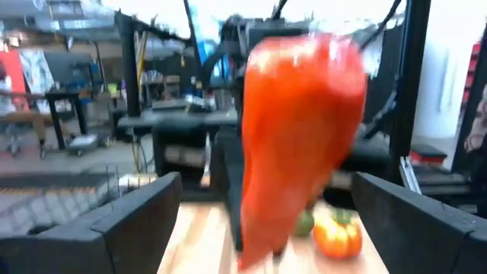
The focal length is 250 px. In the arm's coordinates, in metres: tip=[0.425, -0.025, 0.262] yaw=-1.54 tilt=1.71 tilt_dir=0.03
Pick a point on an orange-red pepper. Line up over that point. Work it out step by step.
Orange-red pepper: pixel (307, 76)
Going straight down, the gripper lands at: (268, 243)
Offset right in the image ≈ 0.007 m
Offset up in the image ≈ -0.036 m, ignoring height (the point only appears above the landing spot because of the viewpoint)
Image right, in the arm's axes = (cos(yaw), sin(yaw)) = (cos(-1.54), sin(-1.54)) = (0.031, -1.000)
Image up, in the arm's axes = (-sin(yaw), cos(yaw)) = (1.000, 0.031)
Move = offset right × image right + offset up × image up = 0.007 × (0.031, -1.000) + (-0.036) × (1.000, 0.031) = (-0.036, -0.008) m
Goal = tip + move = (0.425, -0.025) + (-0.036, -0.008) = (0.389, -0.033) m
Length of the move = √((-0.036)² + (-0.008)²) = 0.037 m
Lined up before the move (within 0.02 m)? 0.037 ≥ 0.02, so no
